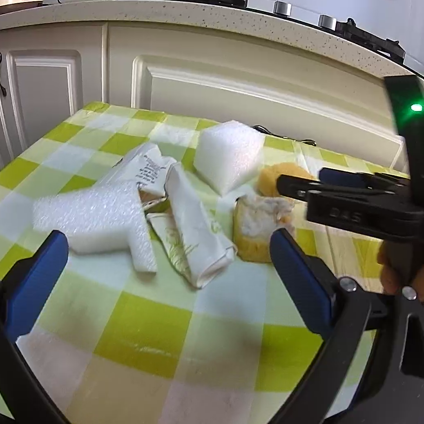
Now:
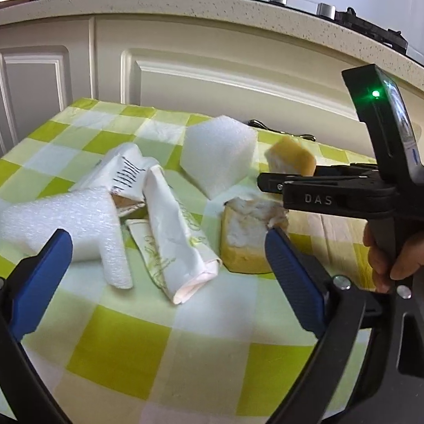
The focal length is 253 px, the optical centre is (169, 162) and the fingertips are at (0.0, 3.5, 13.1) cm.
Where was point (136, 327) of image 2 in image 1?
[160, 311]
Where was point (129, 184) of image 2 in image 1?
[151, 180]
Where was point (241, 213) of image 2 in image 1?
[252, 208]
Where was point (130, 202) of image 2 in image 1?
[152, 197]
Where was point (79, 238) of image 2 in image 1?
[111, 226]
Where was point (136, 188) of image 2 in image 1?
[158, 183]
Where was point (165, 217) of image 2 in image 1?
[189, 207]
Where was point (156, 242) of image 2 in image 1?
[179, 232]
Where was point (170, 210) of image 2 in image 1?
[193, 201]
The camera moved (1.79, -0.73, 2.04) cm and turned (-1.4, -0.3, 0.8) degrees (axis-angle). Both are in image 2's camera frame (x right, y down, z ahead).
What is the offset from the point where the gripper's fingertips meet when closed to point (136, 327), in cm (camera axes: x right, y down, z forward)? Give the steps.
In image 1: (160, 311)
Lens distortion: too large to triangulate
Depth by eye ≈ 14.2 cm
Right of the camera ≈ -2.2 cm
Down from the camera ≈ 11.1 cm
From the fingertips = (right, down, depth) - fingertips = (-2.2, 11.1, 14.2) - (0.0, 3.5, 13.1) = (-2.2, 7.6, 1.1) cm
Between the fingers? no
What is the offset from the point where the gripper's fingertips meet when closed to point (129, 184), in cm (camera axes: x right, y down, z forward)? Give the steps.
In image 1: (151, 180)
Lens distortion: small
Without the rotation = (151, 180) rotated by (1.4, 0.3, -0.8) degrees = (153, 174)
Shift in x = 153 - 129 = 24 px
Pixels from centre = 153 - 169 = -16 px
Depth = (focal length · move right - pixels from centre · move ahead) / shift = (253 · 1.79 - (-16) · 2.04) / 24 = (452.87 - (-32.64)) / 24 = 485.51 / 24 = 20.2 cm
Right of the camera = (x - centre x) · depth / focal length = (129 - 169) · 20.2 / 253 = -3.2 cm
Down from the camera = (y - centre y) · depth / focal length = (184 - 162) · 20.2 / 253 = 1.8 cm
From the fingertips = (right, down, depth) - fingertips = (-3.2, 1.8, 20.2) - (0.0, 3.5, 13.1) = (-3.2, -1.7, 7.1) cm
Between the fingers? no
